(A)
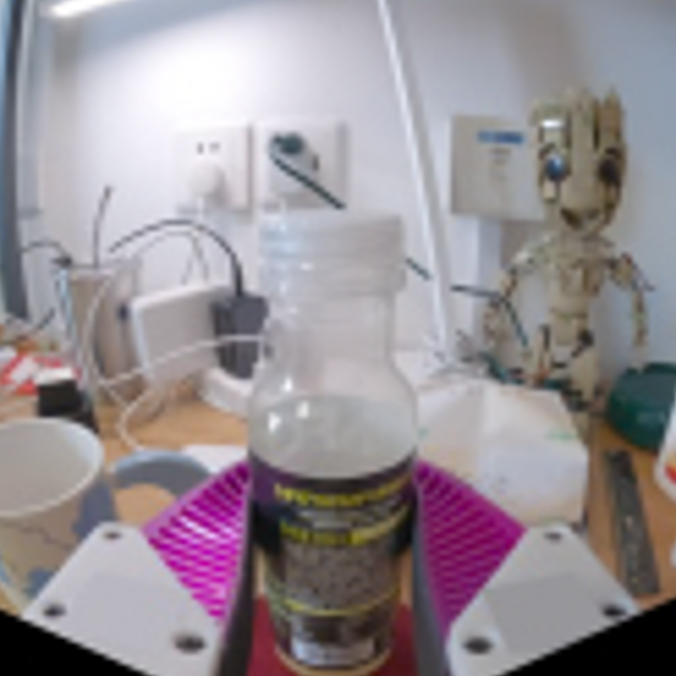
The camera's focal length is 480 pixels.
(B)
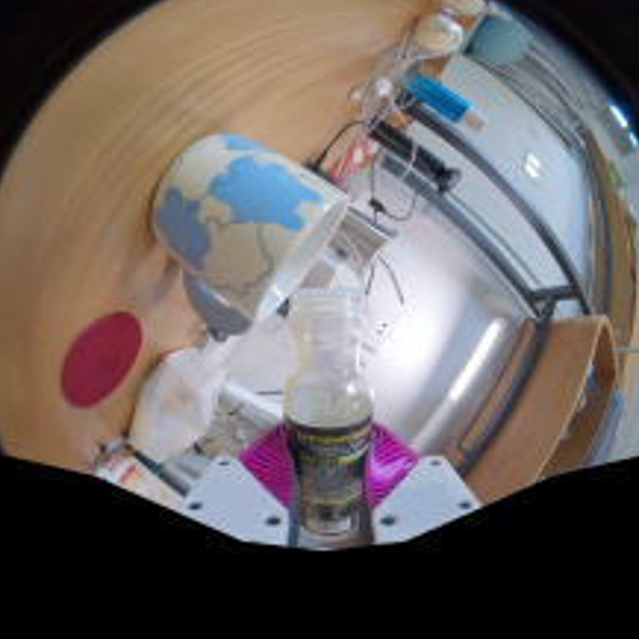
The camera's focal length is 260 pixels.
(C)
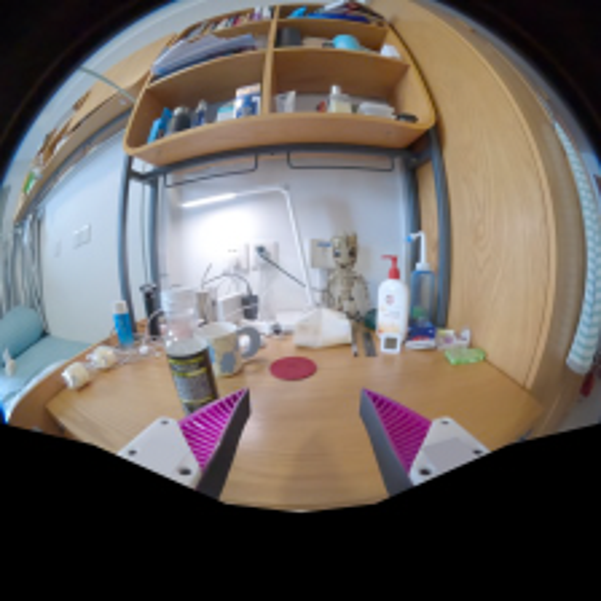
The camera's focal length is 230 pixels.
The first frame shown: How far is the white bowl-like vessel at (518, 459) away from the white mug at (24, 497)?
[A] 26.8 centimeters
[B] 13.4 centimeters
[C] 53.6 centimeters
[A]
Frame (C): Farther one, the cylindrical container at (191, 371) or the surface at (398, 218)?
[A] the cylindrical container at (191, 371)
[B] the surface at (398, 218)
[B]
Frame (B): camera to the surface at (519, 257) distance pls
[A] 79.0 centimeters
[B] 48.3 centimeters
[B]
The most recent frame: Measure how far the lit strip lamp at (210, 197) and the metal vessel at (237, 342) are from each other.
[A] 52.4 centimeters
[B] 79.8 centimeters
[A]
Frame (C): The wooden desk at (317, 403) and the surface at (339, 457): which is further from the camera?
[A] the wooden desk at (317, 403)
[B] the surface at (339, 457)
[A]
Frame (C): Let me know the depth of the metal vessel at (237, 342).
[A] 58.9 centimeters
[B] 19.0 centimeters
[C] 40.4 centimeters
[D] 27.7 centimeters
[C]
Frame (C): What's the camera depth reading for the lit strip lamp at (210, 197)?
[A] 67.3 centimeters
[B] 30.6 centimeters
[A]
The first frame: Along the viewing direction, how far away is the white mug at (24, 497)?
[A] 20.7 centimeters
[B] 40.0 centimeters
[A]
